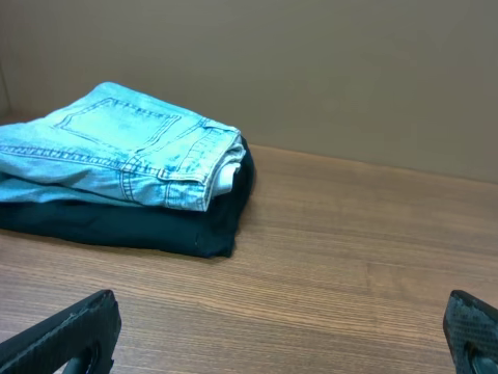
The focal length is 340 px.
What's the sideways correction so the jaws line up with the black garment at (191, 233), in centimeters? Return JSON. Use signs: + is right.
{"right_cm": -9.6}
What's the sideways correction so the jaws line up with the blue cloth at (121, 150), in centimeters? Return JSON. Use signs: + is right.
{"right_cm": -18.1}
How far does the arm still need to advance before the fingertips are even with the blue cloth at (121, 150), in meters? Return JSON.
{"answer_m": 0.282}
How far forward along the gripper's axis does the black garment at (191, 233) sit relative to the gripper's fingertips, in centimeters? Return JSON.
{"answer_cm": 21.8}
